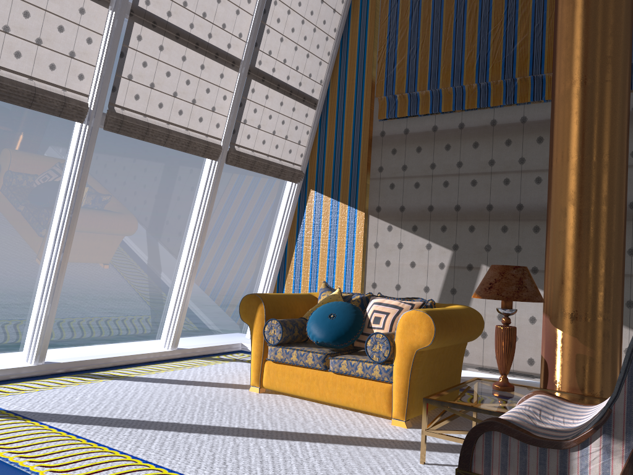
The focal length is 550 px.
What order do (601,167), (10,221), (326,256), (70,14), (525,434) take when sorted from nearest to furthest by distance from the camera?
(525,434)
(601,167)
(70,14)
(326,256)
(10,221)

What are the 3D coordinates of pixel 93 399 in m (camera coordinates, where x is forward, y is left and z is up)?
(4.02, 1.72, -1.15)

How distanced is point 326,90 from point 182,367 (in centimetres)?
377

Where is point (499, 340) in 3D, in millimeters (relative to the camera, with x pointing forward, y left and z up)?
(3440, -1076, -609)

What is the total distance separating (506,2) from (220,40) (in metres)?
2.95

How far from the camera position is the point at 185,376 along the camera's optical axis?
5.06 m

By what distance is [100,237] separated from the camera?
2655 centimetres

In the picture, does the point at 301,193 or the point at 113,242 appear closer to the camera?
the point at 301,193

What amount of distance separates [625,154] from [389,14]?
12.2 feet

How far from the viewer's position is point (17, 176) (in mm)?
23928

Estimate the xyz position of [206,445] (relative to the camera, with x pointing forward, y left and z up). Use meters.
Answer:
(3.16, 0.70, -1.16)

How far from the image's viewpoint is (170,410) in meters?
3.87

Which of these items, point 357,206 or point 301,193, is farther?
point 301,193

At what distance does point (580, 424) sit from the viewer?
2152mm

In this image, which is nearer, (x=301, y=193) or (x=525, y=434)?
(x=525, y=434)

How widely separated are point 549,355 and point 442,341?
0.71 metres

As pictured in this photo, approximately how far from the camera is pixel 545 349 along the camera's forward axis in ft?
12.2

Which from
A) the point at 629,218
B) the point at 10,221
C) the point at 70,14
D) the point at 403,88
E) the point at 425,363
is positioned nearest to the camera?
the point at 425,363

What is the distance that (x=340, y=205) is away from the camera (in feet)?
22.1

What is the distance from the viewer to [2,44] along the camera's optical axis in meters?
3.93

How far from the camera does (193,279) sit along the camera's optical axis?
5.98m

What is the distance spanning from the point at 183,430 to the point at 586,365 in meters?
2.59

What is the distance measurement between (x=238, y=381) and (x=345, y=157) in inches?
122
